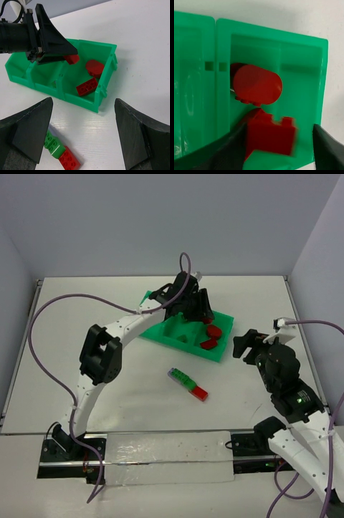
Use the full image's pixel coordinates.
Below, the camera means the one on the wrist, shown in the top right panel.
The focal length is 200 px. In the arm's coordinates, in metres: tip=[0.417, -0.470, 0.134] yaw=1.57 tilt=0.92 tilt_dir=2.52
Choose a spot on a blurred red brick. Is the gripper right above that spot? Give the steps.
Blurred red brick: at (270, 134)
Going straight down, the gripper lands at: (279, 126)
Gap right in the picture ~ -0.010 m
Gap up in the picture ~ -0.003 m
Picture right, in the arm's axes = (cos(yaw), sin(yaw)) = (cos(1.57), sin(1.57)) = (0.001, 1.000)
Picture up, in the arm's axes = (-sin(yaw), cos(yaw)) = (-1.000, 0.001)
Move = gap right * picture right + gap up * picture up = -0.010 * (0.001, 1.000) + (-0.003) * (-1.000, 0.001) = (0.003, -0.010) m
Target = tip + move = (0.417, -0.470) + (0.003, -0.010) = (0.420, -0.480) m
Distance to move = sqrt(0.003**2 + (-0.010)**2) = 0.010 m
Lined up (within 0.02 m)? 0.010 < 0.02, so yes
